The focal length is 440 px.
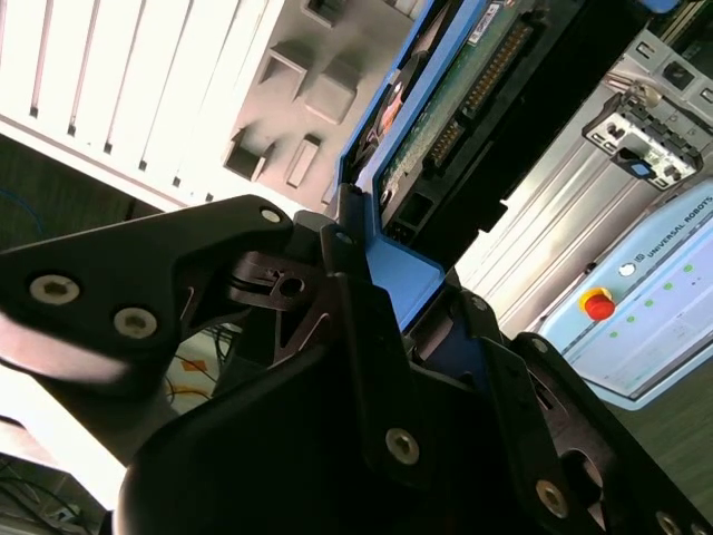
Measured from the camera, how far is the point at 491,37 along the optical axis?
0.383 ft

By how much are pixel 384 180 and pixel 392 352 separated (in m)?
0.09

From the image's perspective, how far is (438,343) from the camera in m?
0.13

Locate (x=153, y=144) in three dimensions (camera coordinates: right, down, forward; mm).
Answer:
(-222, -132, 480)

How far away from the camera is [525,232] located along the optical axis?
1.682 ft

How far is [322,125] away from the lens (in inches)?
17.64

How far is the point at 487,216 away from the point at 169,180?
455 millimetres

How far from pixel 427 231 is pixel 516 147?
34 millimetres

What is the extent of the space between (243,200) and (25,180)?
5.469 feet

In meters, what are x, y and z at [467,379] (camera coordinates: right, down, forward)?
(0.026, 0.027, 0.103)

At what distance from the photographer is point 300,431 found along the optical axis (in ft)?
0.22

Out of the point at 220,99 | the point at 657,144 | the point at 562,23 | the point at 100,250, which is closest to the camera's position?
the point at 100,250

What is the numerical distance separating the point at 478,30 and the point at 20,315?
132 millimetres

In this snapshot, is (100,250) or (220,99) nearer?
(100,250)

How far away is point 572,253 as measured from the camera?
0.53 metres

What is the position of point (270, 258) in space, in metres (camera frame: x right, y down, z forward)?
(-0.020, -0.002, 0.103)

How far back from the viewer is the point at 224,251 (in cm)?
9.4

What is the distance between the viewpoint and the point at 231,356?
51.77 inches

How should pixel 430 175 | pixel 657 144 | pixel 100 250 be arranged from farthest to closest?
pixel 657 144 → pixel 430 175 → pixel 100 250

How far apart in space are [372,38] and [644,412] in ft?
6.66

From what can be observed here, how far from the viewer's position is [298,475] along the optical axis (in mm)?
62

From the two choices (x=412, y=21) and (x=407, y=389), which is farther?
(x=412, y=21)
